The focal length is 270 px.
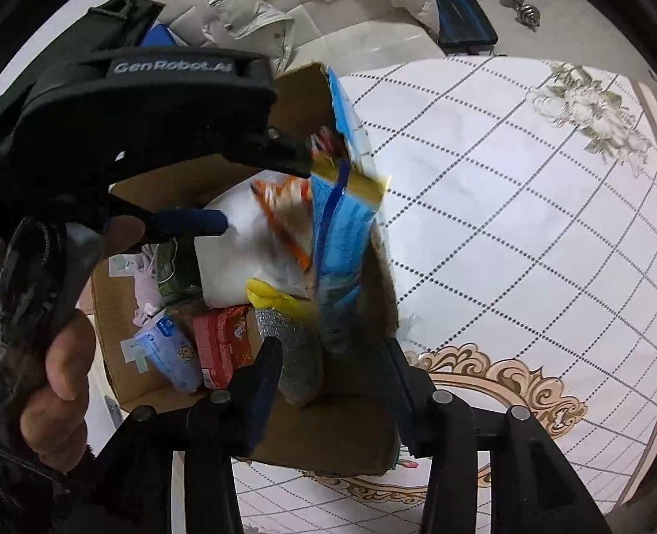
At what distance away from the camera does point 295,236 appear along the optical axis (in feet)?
0.634

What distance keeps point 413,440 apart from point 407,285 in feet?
0.547

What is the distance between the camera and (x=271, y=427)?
0.191 m

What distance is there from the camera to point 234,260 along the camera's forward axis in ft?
0.675

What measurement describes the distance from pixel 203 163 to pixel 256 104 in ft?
0.601

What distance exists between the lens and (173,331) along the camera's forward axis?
265 millimetres

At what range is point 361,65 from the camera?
20.32 inches

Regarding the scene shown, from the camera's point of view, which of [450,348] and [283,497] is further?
[283,497]

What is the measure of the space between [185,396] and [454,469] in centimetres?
31.2

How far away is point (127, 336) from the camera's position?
26.9cm

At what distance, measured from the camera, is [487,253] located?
0.646 feet

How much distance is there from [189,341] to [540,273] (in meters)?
0.365

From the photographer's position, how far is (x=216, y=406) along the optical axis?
70 millimetres

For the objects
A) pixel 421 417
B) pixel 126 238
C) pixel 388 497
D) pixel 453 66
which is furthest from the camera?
pixel 388 497

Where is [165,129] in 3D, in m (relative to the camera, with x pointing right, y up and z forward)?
(-0.048, 0.041, 0.062)

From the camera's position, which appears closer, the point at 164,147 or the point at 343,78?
the point at 164,147

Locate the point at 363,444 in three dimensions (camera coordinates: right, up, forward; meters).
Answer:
(0.023, -0.114, 0.148)
